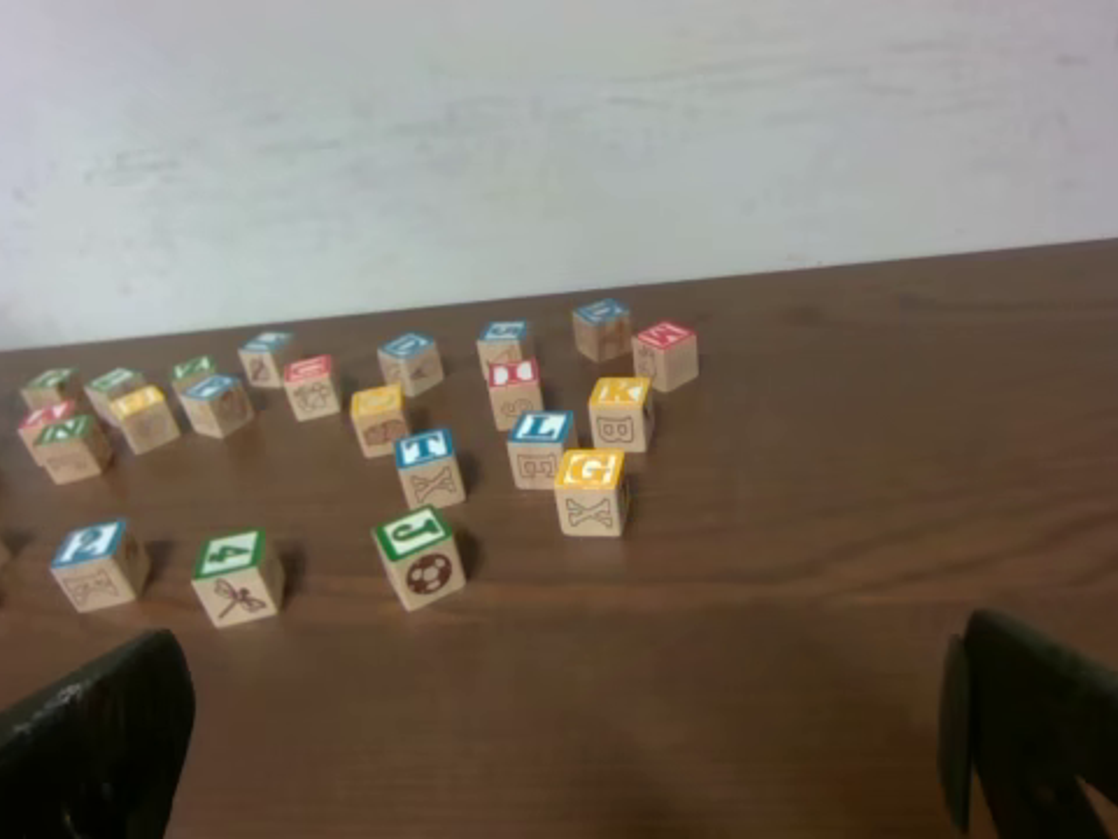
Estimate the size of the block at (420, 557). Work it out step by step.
Actual span ≈ 4.1 cm
Edge pixels: (403, 515), (437, 599)
Span in the image = √((437 − 403)² + (599 − 515)²) = 91 px
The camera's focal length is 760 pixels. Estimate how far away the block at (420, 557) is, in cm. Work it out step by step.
Distance from the camera = focal length × actual span / span in the image = 760 × 4.1 / 91 = 34.2 cm
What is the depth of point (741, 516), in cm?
35.9
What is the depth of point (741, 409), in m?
0.434
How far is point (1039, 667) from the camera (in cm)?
8.0
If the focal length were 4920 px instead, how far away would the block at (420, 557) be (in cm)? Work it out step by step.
Distance from the camera = focal length × actual span / span in the image = 4920 × 4.1 / 91 = 221.7 cm
